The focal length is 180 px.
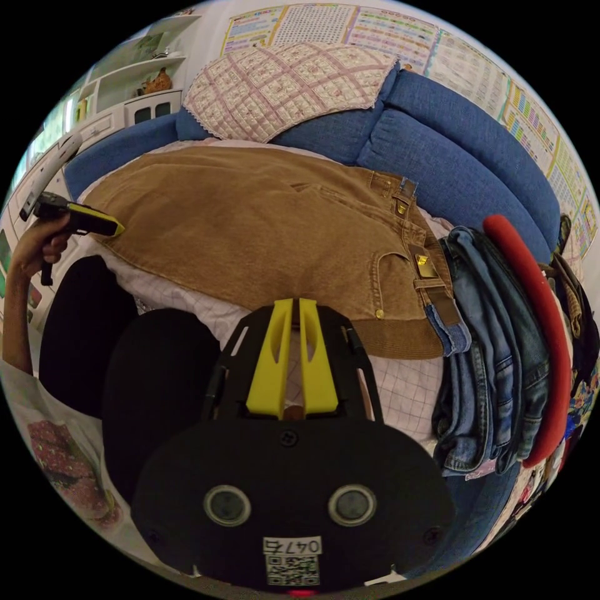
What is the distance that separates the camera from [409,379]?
13.14 inches

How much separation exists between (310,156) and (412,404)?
47.89 inches

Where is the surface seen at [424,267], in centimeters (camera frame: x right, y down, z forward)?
(37.3, -11.4, 45.5)

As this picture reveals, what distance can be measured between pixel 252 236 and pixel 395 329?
15.49 inches

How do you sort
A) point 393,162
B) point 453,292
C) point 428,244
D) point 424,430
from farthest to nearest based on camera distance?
point 393,162 > point 428,244 > point 453,292 > point 424,430

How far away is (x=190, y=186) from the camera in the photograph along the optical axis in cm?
48.5

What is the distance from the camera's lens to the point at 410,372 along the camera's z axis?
0.341 metres

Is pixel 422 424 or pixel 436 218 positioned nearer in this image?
pixel 422 424

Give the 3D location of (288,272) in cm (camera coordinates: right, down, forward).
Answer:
(-2.9, -6.9, 37.0)

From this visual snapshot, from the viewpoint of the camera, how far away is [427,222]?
77.1 cm

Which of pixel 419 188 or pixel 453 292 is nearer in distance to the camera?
pixel 453 292

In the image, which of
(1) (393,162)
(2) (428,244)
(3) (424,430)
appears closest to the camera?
(3) (424,430)

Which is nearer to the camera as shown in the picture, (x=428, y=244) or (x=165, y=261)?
(x=165, y=261)

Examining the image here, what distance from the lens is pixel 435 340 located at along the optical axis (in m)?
0.337

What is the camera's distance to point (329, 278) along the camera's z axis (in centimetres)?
38.0

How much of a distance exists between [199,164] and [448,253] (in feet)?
3.728

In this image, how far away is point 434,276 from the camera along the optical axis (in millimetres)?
437

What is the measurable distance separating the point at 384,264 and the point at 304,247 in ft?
0.732

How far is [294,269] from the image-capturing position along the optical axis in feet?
1.230

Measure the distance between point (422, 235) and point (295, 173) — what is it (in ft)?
1.978

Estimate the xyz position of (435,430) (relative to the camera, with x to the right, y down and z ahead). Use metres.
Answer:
(0.323, 0.301, 0.282)

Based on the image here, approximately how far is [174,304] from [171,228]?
24.8cm

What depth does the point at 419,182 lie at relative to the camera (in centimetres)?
70.5
